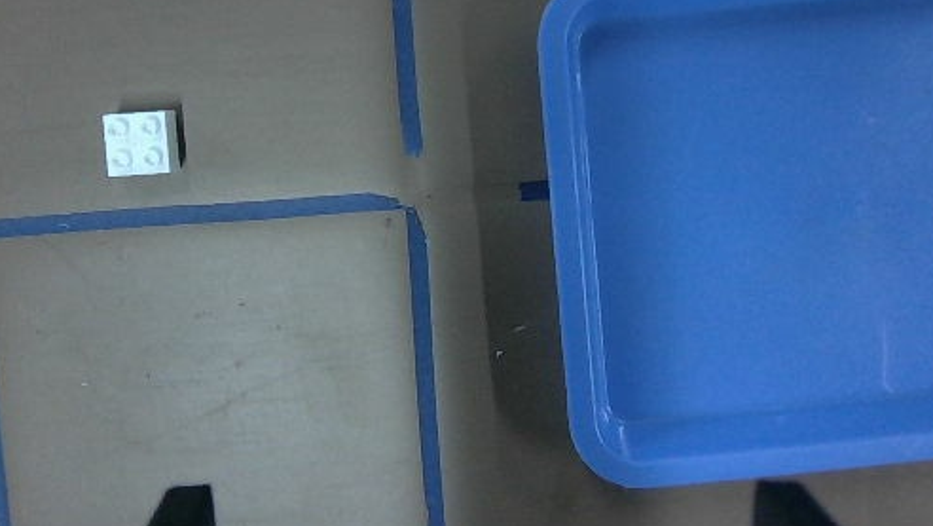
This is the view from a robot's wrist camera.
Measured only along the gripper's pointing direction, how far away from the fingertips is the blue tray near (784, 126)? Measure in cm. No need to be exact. Something like 32cm.
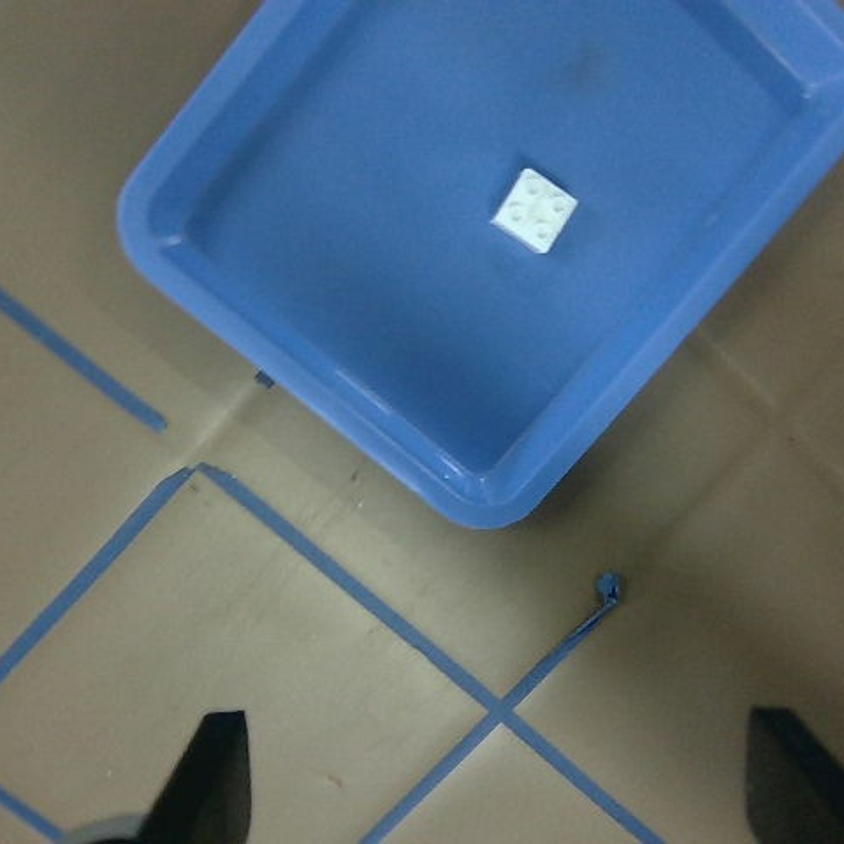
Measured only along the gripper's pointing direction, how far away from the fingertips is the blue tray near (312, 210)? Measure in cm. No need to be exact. Something like 30cm.
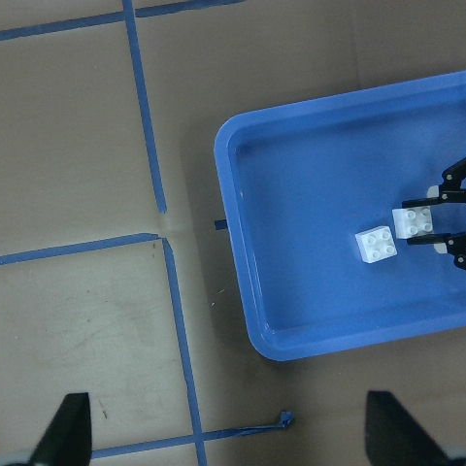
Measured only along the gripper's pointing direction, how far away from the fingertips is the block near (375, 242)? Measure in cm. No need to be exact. Something like 33cm.
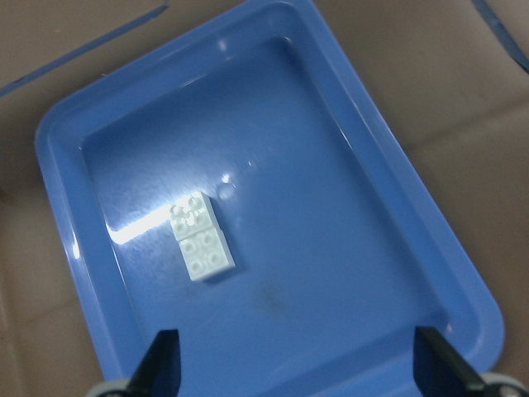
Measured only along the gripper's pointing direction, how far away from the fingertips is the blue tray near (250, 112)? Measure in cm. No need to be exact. Something like 19cm.
